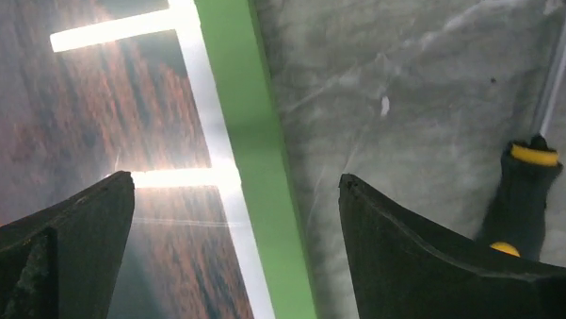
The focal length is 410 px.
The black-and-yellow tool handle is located 11.8 cm from the end effector's fingertips.
